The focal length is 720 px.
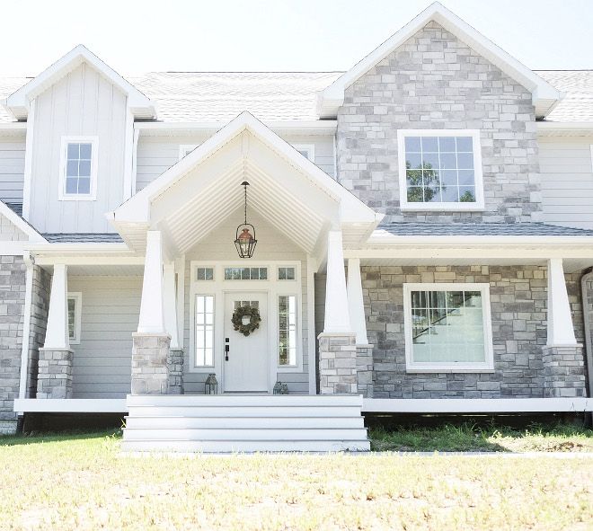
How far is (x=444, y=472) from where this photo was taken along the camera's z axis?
6258 millimetres

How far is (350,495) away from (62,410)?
698 centimetres

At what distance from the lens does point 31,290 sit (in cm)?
1173

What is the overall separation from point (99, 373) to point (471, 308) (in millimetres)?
6648

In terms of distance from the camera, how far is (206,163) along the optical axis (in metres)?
10.0

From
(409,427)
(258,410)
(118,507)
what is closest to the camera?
(118,507)

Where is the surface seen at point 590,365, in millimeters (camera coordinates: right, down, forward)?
(5107, 1731, 12477)

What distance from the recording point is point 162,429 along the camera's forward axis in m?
8.77

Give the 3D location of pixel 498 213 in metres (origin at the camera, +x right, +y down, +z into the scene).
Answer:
(3.57, -0.92, 12.73)

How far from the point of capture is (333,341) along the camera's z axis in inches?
383

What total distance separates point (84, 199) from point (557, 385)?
8.72 metres

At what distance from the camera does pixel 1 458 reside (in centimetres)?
773

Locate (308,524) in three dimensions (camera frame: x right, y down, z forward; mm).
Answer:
(80, 1708, 4746)

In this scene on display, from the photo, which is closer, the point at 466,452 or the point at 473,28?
the point at 466,452

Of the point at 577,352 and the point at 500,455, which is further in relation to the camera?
the point at 577,352

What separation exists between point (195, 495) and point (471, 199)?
885cm

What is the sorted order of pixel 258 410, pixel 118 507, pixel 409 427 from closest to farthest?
pixel 118 507
pixel 258 410
pixel 409 427

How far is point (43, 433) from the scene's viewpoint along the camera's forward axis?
11.6 metres

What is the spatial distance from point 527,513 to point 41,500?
11.7ft

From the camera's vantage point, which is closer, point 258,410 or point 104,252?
point 258,410

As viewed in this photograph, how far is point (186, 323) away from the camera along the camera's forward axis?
41.6ft

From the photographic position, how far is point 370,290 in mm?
12281

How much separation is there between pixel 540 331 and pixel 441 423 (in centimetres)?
242
